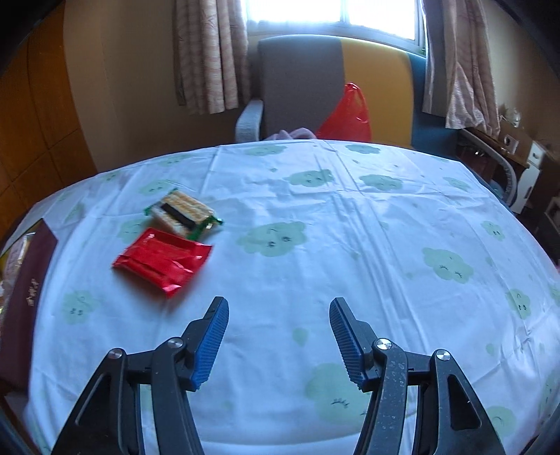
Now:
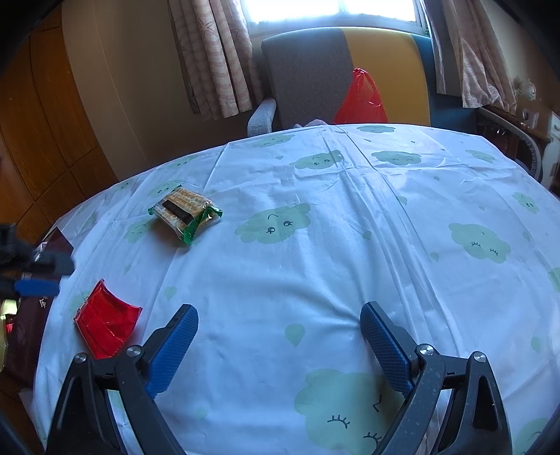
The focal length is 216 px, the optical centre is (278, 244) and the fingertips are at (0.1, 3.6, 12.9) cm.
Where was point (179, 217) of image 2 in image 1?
[184, 224]
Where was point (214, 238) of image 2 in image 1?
[218, 246]
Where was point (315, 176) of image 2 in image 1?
[309, 194]
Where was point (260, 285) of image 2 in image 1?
[267, 295]
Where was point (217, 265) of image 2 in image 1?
[225, 274]
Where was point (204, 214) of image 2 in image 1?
[206, 222]
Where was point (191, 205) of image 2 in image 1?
[193, 212]
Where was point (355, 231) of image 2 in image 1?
[345, 251]
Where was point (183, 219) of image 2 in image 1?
[188, 226]
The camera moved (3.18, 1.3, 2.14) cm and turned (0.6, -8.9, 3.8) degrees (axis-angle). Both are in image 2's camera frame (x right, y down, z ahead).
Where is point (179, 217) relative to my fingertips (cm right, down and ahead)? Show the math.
Same point in image 1: (184, 224)
Lens distortion: small
Without the rotation = (184, 224) rotated by (-0.6, 8.9, -3.8) degrees = (221, 232)
Disparity in x = 221 - 179 = 42 px
Pixels from centre = 221 - 278 = -57 px
Depth = (focal length * move right - pixels from centre * move ahead) / disparity = (216 * 3.18 - (-57) * 2.14) / 42 = (686.88 - (-121.98)) / 42 = 808.86 / 42 = 19.3 cm
Right of the camera ≈ -9.6 cm
Down from the camera ≈ -2.6 cm
Offset = (right, down, depth) - fingertips = (-9.6, -2.6, 19.3) - (0.1, 3.6, 12.9) = (-9.7, -6.2, 6.4) cm
Is that point where the fingertips would close? no
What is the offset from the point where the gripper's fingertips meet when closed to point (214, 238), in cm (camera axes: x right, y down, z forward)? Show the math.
Same point in image 1: (218, 246)
Lens distortion: small
Without the rotation = (218, 246) rotated by (-0.6, 8.9, -3.8) degrees = (253, 251)
Disparity in x = 253 - 214 = 39 px
Pixels from centre = 253 - 278 = -25 px
Depth = (focal length * move right - pixels from centre * move ahead) / disparity = (216 * 3.18 - (-25) * 2.14) / 39 = (686.88 - (-53.5)) / 39 = 740.38 / 39 = 19.0 cm
Right of the camera ≈ -5.8 cm
Down from the camera ≈ -0.5 cm
Offset = (right, down, depth) - fingertips = (-5.8, -0.5, 19.0) - (0.1, 3.6, 12.9) = (-5.9, -4.1, 6.1) cm
Is that point where the fingertips would close? no
